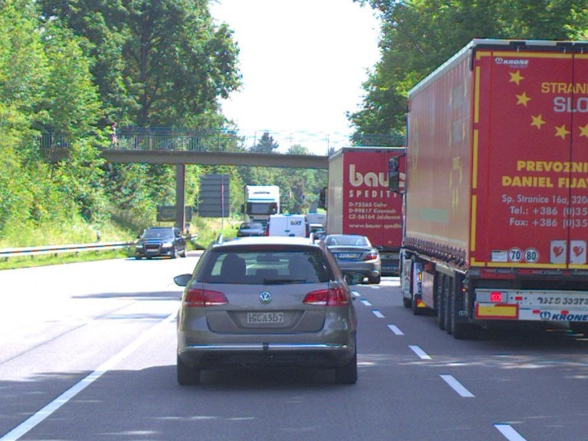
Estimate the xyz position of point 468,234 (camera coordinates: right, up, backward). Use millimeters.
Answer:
(2508, -201, -32279)

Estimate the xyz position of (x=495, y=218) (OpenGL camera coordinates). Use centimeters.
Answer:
(255, 2, -2833)

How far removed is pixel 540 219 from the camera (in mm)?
28290

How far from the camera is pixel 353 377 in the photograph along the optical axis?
23.2m

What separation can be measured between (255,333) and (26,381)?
314cm

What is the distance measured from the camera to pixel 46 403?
65.9ft

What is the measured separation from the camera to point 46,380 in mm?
22666

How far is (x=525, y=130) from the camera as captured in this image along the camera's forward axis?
28.3 metres

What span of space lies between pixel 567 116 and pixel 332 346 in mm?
8546

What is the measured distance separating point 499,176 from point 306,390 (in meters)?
7.69

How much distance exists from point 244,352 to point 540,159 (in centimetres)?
861

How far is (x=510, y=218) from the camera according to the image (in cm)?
2831

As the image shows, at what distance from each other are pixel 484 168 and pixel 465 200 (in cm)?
341

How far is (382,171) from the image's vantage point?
224ft

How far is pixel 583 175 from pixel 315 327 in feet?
27.9

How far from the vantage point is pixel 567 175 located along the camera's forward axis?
28302 mm

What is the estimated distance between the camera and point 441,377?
2326 centimetres

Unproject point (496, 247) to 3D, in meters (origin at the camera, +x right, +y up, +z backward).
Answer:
(2.55, -0.34, -28.33)
